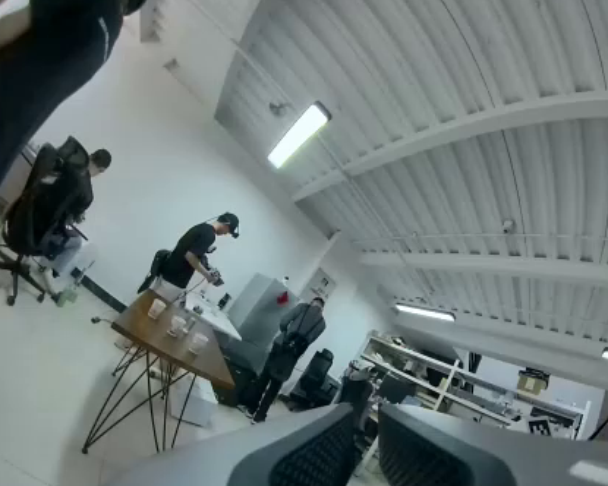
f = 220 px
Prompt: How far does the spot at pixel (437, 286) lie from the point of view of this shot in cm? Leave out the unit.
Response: 310

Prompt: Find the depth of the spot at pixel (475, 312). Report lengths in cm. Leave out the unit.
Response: 279

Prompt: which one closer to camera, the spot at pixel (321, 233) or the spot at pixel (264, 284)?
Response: spot at pixel (264, 284)

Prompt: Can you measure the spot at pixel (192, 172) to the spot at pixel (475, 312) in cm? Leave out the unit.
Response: 487

